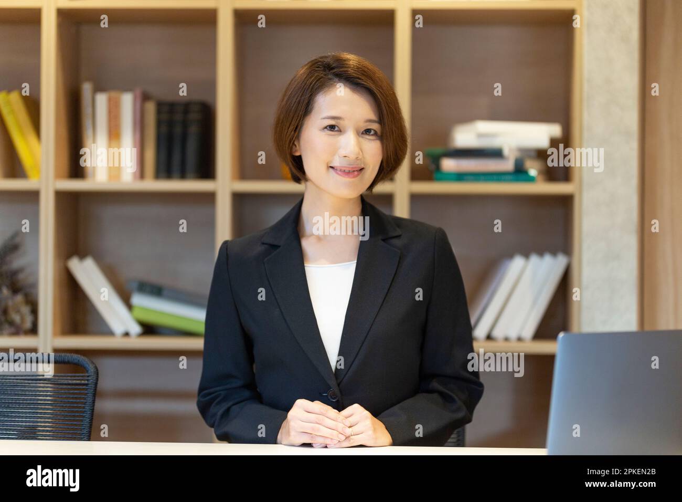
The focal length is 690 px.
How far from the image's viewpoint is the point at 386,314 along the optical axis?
5.22 ft

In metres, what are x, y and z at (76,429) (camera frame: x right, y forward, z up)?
(-0.65, 1.70, -0.44)

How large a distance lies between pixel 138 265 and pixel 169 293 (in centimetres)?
28

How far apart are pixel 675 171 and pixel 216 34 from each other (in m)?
1.86

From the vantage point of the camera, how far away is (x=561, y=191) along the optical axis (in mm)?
2566

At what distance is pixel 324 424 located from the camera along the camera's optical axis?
134 cm

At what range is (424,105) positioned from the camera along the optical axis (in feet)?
9.39

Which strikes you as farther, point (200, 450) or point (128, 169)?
point (128, 169)

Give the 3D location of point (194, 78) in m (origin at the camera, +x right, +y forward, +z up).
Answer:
(-0.61, 2.88, 0.72)

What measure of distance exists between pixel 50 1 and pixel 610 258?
2289 mm

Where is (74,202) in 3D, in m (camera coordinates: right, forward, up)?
(-1.10, 2.85, 0.20)

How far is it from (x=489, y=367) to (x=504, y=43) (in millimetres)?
1319

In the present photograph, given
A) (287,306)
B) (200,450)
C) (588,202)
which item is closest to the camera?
(200,450)

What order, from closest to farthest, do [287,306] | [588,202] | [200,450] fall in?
[200,450] → [287,306] → [588,202]

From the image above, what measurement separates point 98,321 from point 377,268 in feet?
5.58

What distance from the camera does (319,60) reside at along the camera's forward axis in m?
1.63

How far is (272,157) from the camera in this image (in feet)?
9.43

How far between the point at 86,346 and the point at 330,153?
4.92ft

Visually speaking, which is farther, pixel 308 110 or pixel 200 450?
pixel 308 110

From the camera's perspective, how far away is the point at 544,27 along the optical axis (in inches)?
111

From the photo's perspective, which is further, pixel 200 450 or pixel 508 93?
pixel 508 93

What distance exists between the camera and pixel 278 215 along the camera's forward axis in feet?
9.53

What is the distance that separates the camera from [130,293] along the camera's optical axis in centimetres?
289
